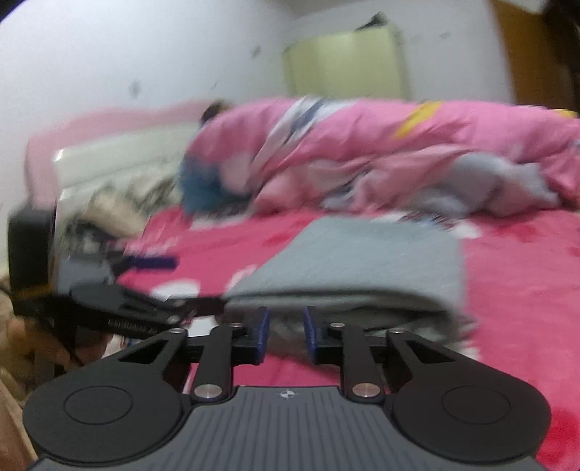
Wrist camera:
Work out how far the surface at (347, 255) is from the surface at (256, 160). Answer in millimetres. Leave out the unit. 481
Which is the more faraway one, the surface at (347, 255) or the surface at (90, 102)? surface at (90, 102)
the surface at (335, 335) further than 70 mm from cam Yes.
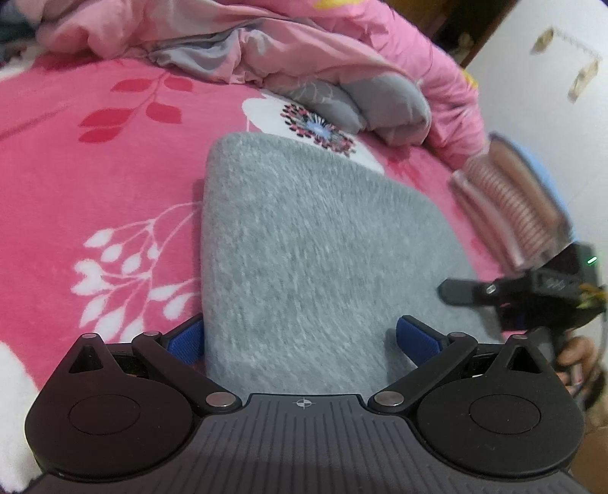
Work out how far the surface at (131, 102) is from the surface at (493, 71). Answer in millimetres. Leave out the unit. 2165
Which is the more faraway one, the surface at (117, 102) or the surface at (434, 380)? surface at (117, 102)
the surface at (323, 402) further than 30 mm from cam Yes.
